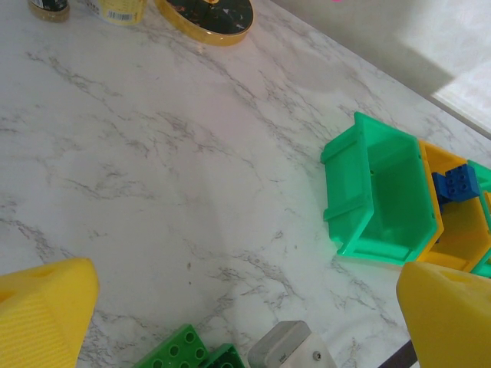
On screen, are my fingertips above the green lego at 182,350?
Yes.
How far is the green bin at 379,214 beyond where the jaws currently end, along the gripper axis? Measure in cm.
The green bin at 379,214 lies ahead of the gripper tips, along the gripper axis, by 30.3 cm.
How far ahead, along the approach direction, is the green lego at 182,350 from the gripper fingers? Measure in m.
In the gripper's forward direction, the gap from the tips to the green lego at 182,350 measures 0.080 m.
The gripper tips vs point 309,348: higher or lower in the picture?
The gripper tips are higher in the picture.
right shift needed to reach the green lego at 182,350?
No
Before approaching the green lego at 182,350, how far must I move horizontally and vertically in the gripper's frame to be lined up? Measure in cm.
The in-plane displacement from the gripper axis to the green lego at 182,350 amounts to 5.4 cm to the left and 17.5 cm down.
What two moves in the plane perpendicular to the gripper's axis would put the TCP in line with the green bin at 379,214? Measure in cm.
The in-plane displacement from the gripper axis to the green bin at 379,214 amounts to 19.6 cm to the right and 19.0 cm down.
